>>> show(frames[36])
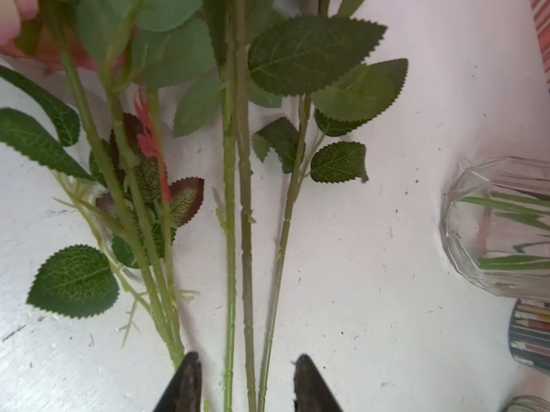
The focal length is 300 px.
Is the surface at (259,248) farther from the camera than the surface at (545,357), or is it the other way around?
surface at (545,357)

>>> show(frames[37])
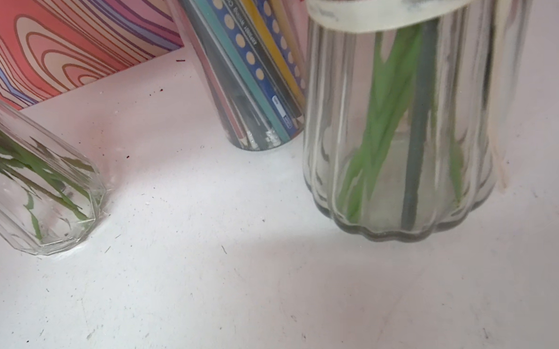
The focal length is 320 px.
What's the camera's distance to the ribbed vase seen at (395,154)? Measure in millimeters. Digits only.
173

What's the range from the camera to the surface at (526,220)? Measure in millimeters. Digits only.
220

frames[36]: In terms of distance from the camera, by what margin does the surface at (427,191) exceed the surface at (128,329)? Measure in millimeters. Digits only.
121

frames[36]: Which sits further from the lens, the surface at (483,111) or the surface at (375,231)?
surface at (483,111)

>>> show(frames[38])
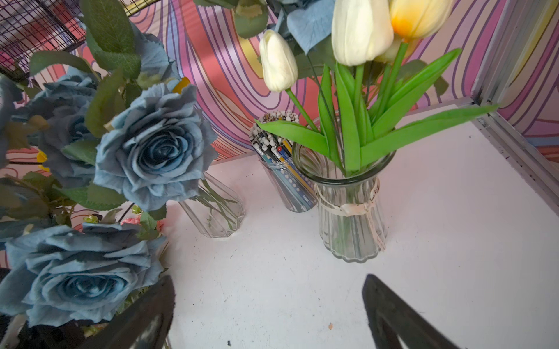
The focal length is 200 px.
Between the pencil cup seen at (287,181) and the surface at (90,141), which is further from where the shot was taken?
pencil cup seen at (287,181)

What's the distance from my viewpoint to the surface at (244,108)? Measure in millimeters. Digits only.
526

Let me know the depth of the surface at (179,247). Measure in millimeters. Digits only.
483

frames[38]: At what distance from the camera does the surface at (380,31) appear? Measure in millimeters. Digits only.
118

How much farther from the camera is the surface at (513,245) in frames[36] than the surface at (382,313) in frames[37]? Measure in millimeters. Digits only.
50

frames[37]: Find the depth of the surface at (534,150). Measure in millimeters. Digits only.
245

